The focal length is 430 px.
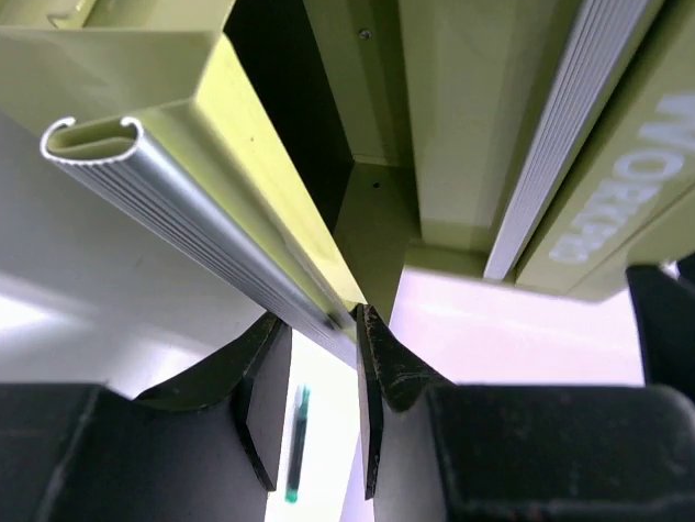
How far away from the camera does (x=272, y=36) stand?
6.88 inches

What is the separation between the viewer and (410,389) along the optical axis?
75 mm

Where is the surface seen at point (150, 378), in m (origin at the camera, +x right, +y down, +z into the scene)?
(-0.081, 0.048, 0.175)

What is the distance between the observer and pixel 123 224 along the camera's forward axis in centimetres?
14.8

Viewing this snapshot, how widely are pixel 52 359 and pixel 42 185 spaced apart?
0.173 ft

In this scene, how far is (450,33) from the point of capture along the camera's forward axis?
12.0 cm

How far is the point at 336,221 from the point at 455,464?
269 millimetres

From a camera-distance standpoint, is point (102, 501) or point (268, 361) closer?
point (102, 501)

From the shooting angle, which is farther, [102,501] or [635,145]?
[635,145]

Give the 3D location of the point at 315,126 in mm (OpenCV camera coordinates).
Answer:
(-17, -73, 234)

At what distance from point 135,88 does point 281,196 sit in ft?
0.096

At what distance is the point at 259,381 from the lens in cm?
9.0

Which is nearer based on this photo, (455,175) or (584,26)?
(584,26)

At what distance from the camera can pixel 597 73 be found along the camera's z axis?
10.2cm

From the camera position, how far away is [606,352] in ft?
2.299

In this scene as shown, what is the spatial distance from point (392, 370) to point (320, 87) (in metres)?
0.183

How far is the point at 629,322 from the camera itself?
0.708 metres

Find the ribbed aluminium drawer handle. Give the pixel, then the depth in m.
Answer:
[161, 206], 0.062 m
